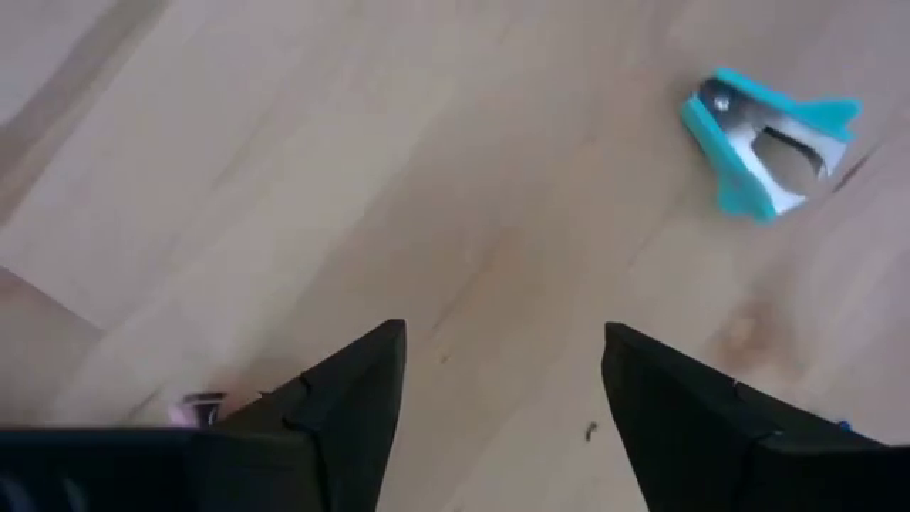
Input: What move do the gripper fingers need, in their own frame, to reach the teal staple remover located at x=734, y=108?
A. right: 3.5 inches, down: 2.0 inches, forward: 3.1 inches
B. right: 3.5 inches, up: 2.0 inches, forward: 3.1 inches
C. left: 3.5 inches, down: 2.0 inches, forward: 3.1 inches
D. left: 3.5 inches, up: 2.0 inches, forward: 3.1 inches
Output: B.
